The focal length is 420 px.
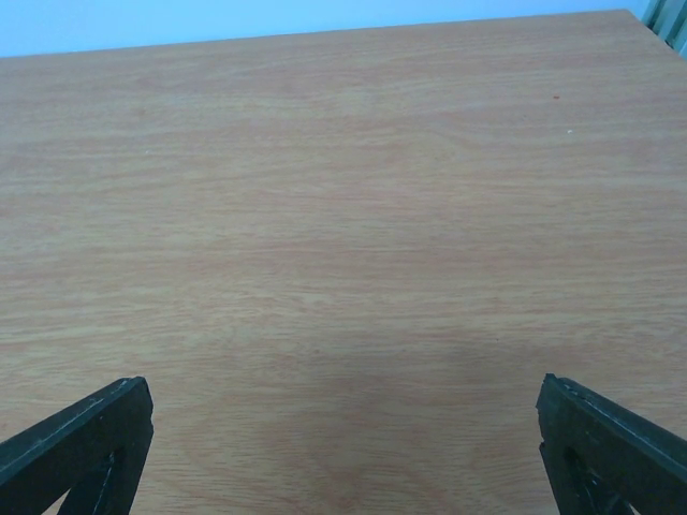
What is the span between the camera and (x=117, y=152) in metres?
0.286

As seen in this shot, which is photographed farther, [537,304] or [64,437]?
[537,304]

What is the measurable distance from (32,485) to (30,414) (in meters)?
0.139

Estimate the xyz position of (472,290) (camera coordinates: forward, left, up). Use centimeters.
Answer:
(19.5, -6.1, -1.7)

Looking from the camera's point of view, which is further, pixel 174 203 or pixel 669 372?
pixel 174 203

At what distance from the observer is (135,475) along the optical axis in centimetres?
8.9

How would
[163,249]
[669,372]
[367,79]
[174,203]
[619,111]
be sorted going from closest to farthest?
[669,372] → [163,249] → [174,203] → [619,111] → [367,79]

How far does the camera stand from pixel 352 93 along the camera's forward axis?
314 mm

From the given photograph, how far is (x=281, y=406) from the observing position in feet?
0.543

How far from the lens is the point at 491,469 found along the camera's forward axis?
0.478ft

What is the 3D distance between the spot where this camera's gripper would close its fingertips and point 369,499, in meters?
0.069

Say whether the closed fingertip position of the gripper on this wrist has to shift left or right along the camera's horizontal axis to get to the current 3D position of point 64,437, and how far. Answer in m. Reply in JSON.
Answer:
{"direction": "left", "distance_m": 0.046}

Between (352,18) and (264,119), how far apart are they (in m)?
0.164

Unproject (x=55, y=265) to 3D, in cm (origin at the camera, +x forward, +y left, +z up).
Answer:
(22.3, 15.2, -0.6)

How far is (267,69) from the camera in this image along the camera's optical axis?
13.75 inches

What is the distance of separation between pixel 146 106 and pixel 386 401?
11.39 inches

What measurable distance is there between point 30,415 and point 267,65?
0.975 feet

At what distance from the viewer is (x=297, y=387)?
0.170m

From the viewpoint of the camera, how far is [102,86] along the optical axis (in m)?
0.352

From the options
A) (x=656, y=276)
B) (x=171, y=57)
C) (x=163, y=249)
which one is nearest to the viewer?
(x=656, y=276)

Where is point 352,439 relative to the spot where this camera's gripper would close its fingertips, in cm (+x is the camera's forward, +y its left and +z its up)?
(6.0, -0.4, -3.5)

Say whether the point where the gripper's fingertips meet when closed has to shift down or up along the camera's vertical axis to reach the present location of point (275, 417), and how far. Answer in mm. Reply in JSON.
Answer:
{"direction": "down", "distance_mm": 29}

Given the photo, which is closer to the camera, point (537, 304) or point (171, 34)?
point (537, 304)

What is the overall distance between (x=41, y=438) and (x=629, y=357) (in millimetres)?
193

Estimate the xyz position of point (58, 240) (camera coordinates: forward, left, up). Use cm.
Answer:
(23.5, 15.8, 0.8)

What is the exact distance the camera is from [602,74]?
309 mm

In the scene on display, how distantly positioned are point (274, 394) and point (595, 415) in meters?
0.122
